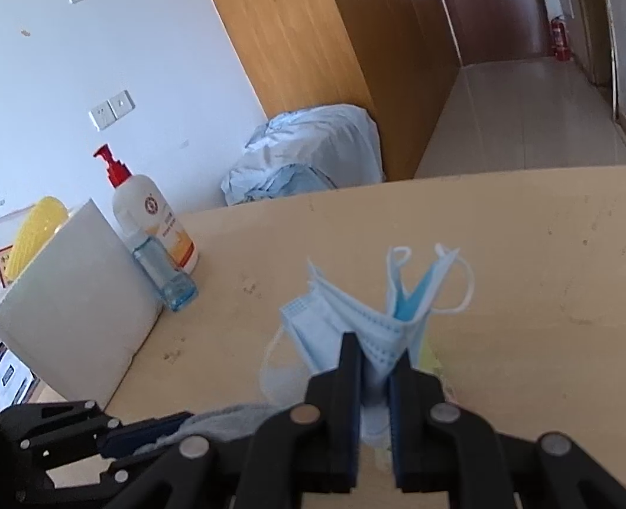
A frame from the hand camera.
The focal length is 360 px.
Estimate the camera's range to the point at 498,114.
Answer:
Approx. 2.10 metres.
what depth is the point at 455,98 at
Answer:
Approx. 2.60 metres.
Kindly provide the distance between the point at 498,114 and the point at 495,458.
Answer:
Approx. 2.58 metres.
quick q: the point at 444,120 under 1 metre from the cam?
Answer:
No.
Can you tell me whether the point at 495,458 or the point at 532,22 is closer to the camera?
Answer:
The point at 495,458.
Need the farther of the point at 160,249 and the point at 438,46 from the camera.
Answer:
The point at 438,46.
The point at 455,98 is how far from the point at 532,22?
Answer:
Approx. 1.41 metres.
